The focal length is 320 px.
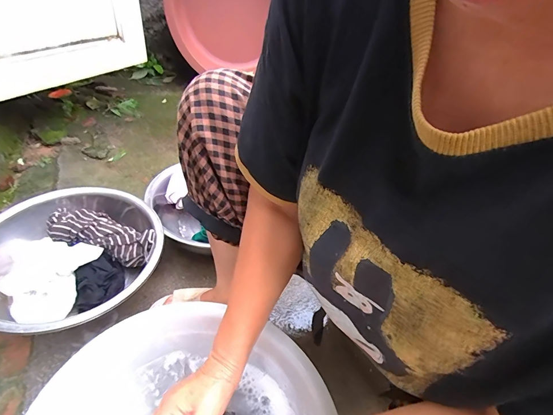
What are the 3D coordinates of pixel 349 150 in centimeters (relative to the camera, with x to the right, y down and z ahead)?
(5.0, -3.9, 22.1)

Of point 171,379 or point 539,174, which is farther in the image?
point 171,379

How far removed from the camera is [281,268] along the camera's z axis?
394mm

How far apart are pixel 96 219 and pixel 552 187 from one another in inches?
31.62

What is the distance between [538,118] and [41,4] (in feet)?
3.727

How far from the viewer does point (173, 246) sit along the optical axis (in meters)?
0.811

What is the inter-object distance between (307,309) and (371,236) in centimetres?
56.2

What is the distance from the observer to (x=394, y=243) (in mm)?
198

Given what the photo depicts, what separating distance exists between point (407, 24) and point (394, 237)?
123 millimetres

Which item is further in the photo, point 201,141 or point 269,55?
point 201,141

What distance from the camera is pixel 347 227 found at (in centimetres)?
23.6

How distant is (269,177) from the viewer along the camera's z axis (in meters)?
0.351

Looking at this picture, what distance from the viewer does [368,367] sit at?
66.5 centimetres

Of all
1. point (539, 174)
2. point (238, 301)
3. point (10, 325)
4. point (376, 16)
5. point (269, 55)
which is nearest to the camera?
point (539, 174)

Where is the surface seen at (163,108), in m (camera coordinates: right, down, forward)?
(-0.531, -0.466, 1.476)

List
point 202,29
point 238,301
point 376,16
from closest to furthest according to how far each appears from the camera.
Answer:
1. point 376,16
2. point 238,301
3. point 202,29

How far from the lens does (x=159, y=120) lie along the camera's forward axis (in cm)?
137.3

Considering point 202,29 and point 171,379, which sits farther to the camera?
point 202,29

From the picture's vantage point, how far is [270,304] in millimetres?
397

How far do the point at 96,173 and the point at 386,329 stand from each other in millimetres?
1054

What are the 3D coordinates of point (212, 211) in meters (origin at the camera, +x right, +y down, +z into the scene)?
(-0.099, 0.006, 0.489)

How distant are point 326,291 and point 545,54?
20.7 centimetres

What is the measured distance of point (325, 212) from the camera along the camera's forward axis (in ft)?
0.816
